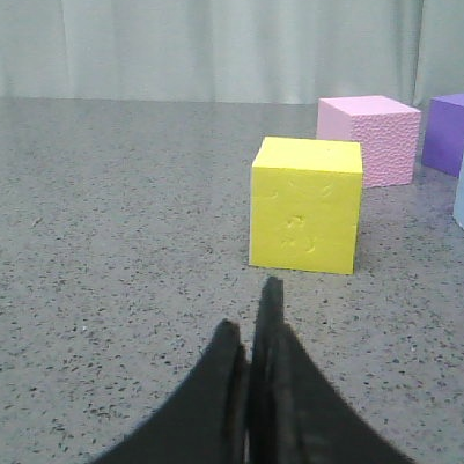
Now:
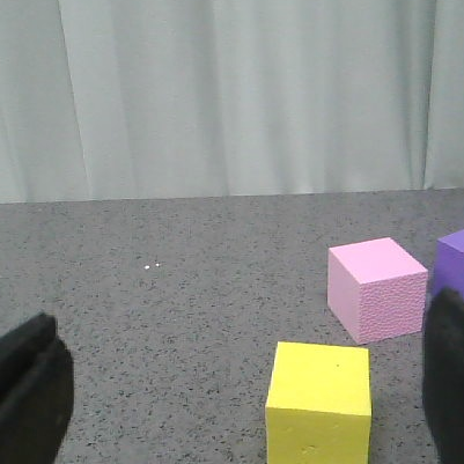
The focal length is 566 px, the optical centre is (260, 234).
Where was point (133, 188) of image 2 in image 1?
[116, 87]
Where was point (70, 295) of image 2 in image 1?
[44, 151]
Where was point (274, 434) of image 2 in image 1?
[259, 203]
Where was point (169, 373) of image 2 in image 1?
[147, 199]
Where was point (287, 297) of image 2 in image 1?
hidden
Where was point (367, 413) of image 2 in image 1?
[360, 172]
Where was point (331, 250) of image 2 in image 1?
[322, 101]
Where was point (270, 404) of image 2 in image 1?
[256, 164]
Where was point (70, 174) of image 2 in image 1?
[51, 67]
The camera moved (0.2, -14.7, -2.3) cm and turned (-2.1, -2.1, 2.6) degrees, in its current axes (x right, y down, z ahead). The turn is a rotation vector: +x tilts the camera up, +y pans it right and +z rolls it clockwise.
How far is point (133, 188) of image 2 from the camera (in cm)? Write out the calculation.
In image 1: (116, 87)
Lens distortion: small
Without the rotation = (116, 87) rotated by (2.1, 2.1, -2.6) degrees = (130, 72)
Disparity in y = 72 - 188 = -116 px
Pixels from centre = 72 - 234 = -162 px
Depth = (focal length * move down - pixels from centre * move ahead) / disparity = (566 * (-14.7) - (-162) * (-2.3)) / (-116) = (-8320.2 - 372.6) / (-116) = -8692.8 / (-116) = 74.9 cm
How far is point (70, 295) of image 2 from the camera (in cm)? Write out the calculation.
In image 1: (44, 151)
Lens distortion: small
Without the rotation = (44, 151) rotated by (2.1, 2.1, -2.6) degrees = (62, 140)
Disparity in y = 140 - 295 = -155 px
Pixels from centre = 140 - 234 = -94 px
Depth = (focal length * move down - pixels from centre * move ahead) / disparity = (566 * (-14.7) - (-94) * (-2.3)) / (-155) = (-8320.2 - 216.2) / (-155) = -8536.4 / (-155) = 55.1 cm
